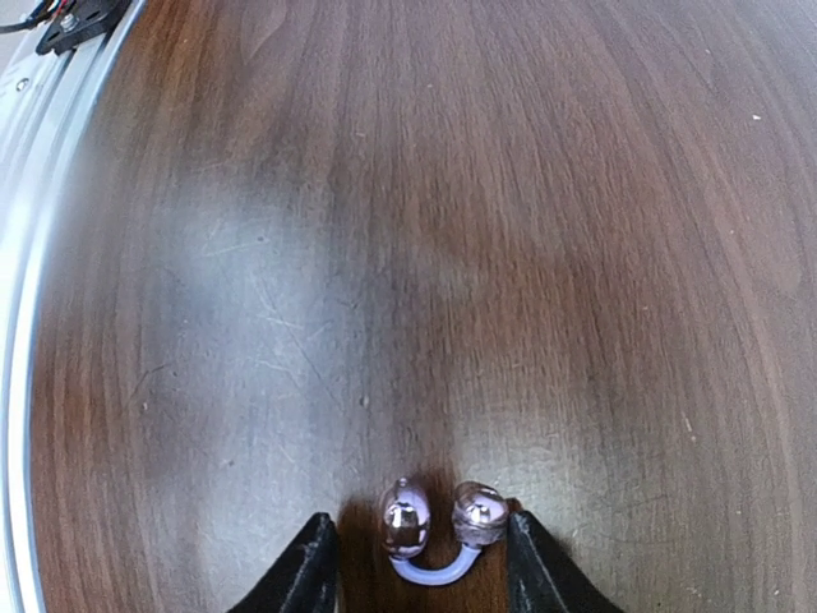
which way to nudge the arm for the shiny lavender earbud @ (480,514), left or right
right
